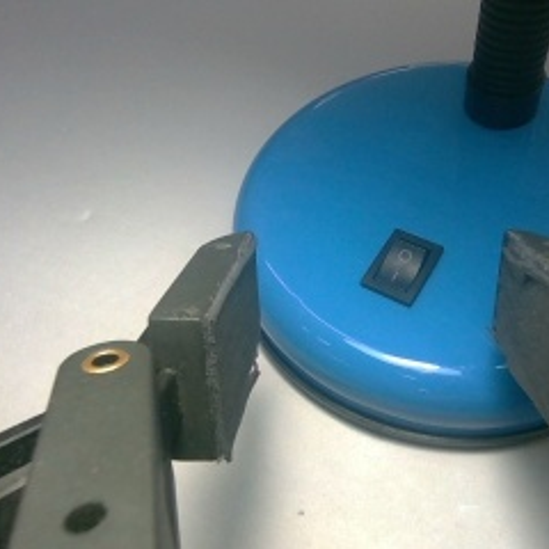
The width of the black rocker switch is 1.5 centimeters.
